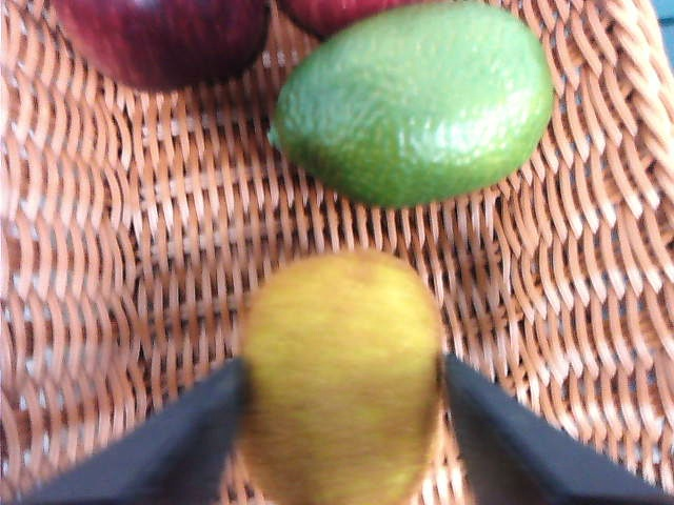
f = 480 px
Input: With x increasing toward the image's left edge, which of the dark red fruit at x=159, y=36 or the golden fruit has the larger x?
Output: the dark red fruit
Input: If a reach ended at the dark red fruit at x=159, y=36 instead of the green fruit at x=416, y=100, which way must the arm go to fix it, right or left?
Output: right
Input: With pixel rows counted downward from the top edge, which has the smaller row number, the dark red fruit at x=159, y=36 or the golden fruit?
Output: the dark red fruit
